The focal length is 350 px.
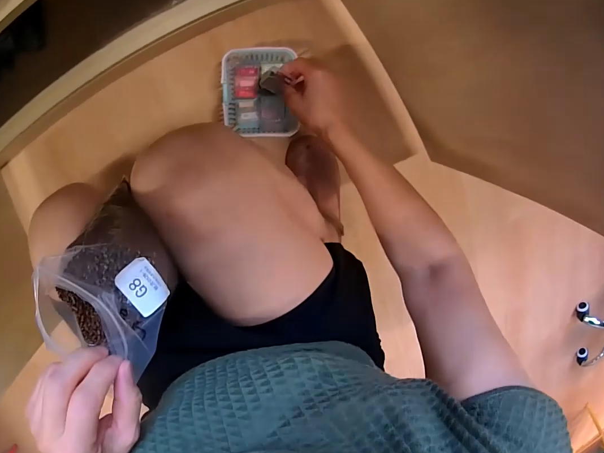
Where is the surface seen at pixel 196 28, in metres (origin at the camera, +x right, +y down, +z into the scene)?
(-0.188, -0.385, 0.567)

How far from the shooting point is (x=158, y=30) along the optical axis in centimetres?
48.6

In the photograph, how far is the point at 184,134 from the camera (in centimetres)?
28.0

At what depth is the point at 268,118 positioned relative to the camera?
23.97 inches

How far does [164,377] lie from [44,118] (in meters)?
0.519

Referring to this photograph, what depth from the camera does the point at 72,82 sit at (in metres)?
0.487

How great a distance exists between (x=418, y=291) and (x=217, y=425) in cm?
23.2

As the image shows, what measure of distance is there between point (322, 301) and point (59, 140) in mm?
644

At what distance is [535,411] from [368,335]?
0.310 m

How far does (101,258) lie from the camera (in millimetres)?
216

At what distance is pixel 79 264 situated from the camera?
212mm

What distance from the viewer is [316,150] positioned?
2.085 ft

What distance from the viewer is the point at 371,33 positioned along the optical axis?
51.0cm

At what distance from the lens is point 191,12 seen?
0.483 metres

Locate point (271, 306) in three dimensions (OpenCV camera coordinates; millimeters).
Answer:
(-30, 81, 343)

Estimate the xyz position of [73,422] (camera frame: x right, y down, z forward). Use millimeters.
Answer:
(-133, 116, 150)

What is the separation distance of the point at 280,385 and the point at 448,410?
126 mm

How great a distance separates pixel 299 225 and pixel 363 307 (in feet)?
0.565
